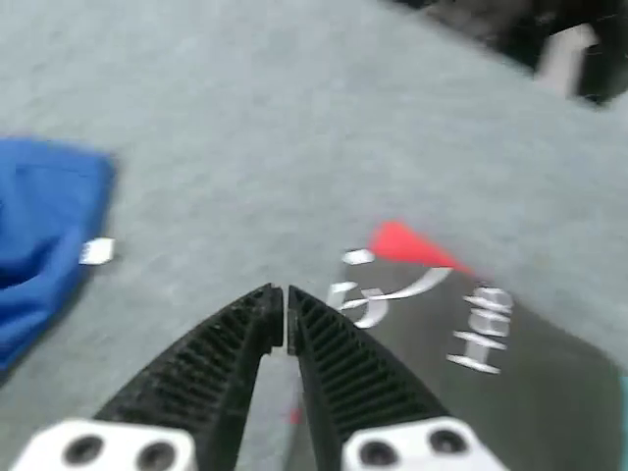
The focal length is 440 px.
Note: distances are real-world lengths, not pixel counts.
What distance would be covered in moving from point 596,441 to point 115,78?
0.364m

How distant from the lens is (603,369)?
24.0 cm

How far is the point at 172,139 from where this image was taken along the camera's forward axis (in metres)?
0.307

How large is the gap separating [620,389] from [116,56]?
0.374m

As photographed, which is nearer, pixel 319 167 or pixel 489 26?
pixel 319 167

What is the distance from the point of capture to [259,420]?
27.9 centimetres

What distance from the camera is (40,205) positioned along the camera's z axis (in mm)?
282

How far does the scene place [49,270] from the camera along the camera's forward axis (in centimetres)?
27.7

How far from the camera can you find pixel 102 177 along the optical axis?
0.295m

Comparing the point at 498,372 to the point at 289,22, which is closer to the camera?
the point at 498,372

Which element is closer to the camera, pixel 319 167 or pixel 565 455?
pixel 565 455

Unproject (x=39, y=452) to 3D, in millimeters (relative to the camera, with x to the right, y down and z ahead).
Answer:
(-42, 35, 70)

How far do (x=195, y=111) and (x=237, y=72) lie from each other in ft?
0.141

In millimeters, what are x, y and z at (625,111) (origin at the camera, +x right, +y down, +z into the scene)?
(257, -96, 362)

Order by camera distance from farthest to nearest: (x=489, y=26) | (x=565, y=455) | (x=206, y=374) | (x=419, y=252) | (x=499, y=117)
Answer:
(x=489, y=26), (x=499, y=117), (x=419, y=252), (x=565, y=455), (x=206, y=374)

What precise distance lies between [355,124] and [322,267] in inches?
4.29

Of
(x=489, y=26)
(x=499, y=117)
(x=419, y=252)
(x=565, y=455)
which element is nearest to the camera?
(x=565, y=455)

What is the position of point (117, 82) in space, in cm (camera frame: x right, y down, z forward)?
(-13.2, -10.2, 31.0)

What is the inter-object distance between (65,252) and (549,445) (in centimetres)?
29.7

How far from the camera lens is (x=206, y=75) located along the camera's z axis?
320 mm

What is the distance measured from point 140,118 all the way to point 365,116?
15.9 cm

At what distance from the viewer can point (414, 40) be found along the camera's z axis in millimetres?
347

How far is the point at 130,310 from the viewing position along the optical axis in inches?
11.08
